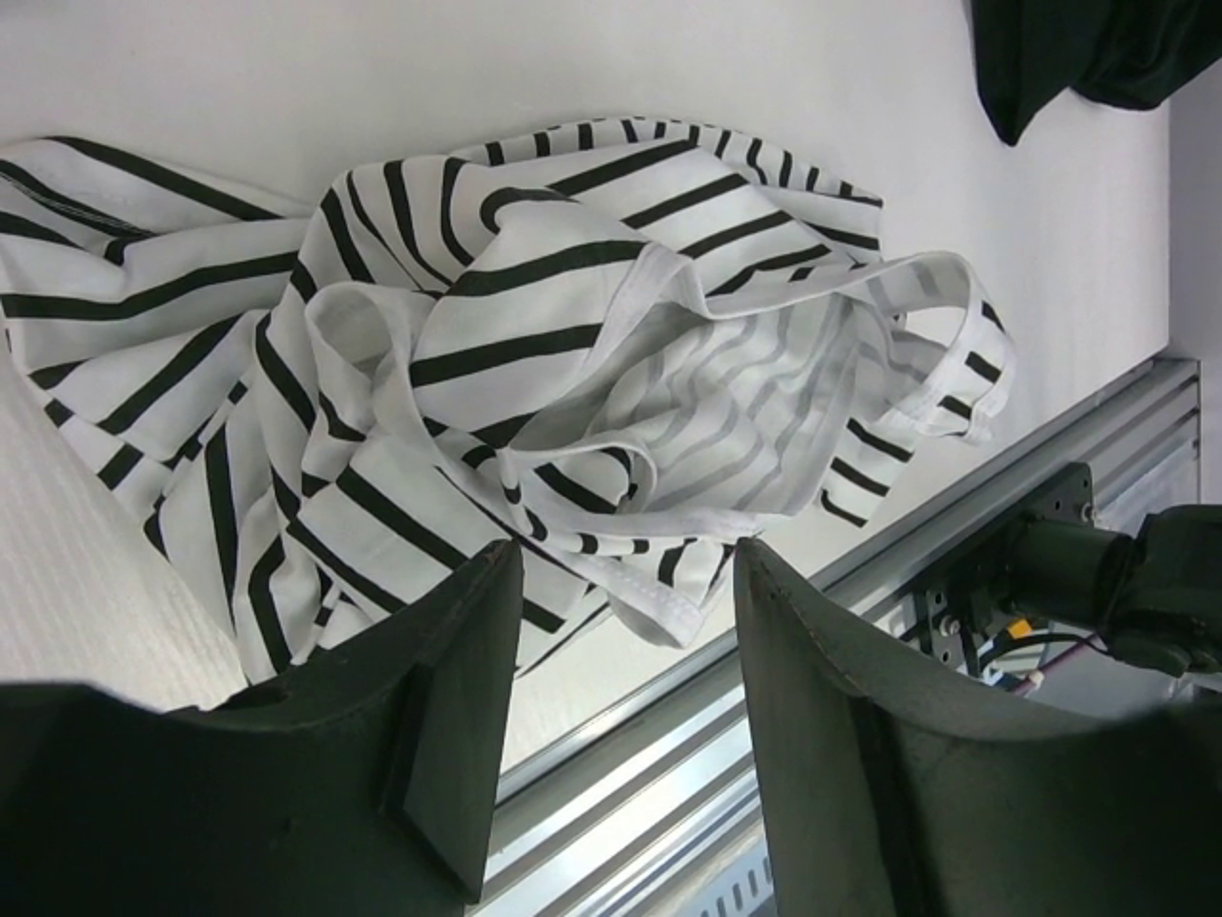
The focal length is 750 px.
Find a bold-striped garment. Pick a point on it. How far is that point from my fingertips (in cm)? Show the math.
Where the fingertips would meet: pixel (625, 555), depth ≈ 14.9 cm
Bold-striped garment: pixel (608, 344), depth ≈ 18.1 cm
Forward = object depth − fingertip depth = 18.1 − 14.9 = 3.2 cm
Right of the fingertips ≈ -0.4 cm
Down from the fingertips ≈ -4.7 cm
Total distance = √(forward² + right² + down²) = √(3.2² + (-0.4)² + (-4.7)²) = 5.7 cm
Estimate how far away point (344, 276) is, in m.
0.201
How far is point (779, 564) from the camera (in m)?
0.126
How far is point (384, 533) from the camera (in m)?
0.184
